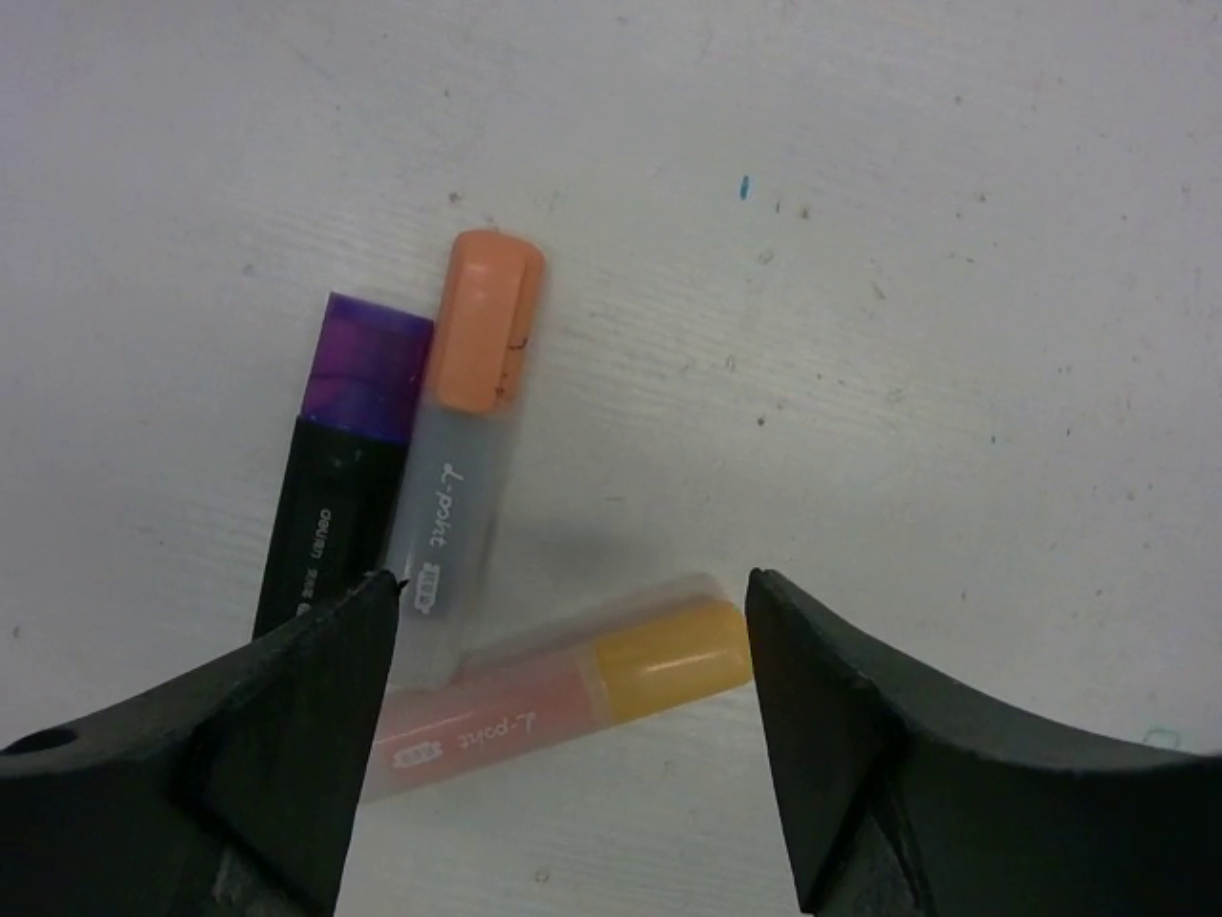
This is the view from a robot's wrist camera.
How much jaw opening does the cap seen at (363, 390) require?
about 2.6 cm
What's the distance to the cap seen at (363, 390) from the camera position?
about 18.3 cm
